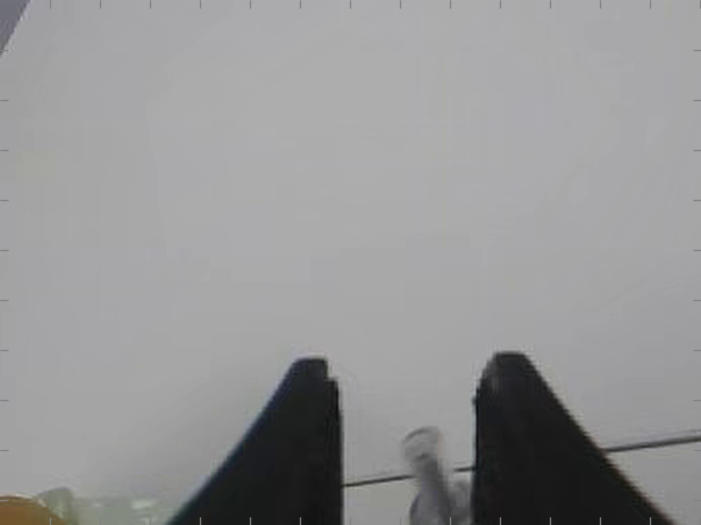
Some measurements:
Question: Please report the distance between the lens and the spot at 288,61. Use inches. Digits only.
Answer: 22.3

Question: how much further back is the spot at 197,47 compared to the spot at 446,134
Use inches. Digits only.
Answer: 8.3

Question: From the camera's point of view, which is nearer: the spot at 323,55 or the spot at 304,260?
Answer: spot at 304,260

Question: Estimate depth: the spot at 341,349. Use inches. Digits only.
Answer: 16.1

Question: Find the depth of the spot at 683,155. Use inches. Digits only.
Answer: 13.9

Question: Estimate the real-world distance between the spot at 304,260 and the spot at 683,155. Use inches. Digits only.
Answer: 7.1

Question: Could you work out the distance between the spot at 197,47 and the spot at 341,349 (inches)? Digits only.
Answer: 12.5

